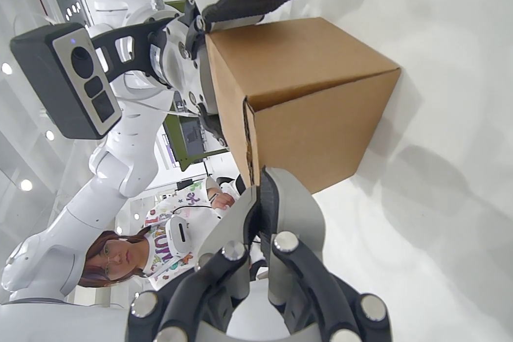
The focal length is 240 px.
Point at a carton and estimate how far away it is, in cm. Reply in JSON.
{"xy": [304, 97], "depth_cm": 10.2}
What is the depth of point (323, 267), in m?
0.075
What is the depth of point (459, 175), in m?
0.098
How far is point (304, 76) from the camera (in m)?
0.105
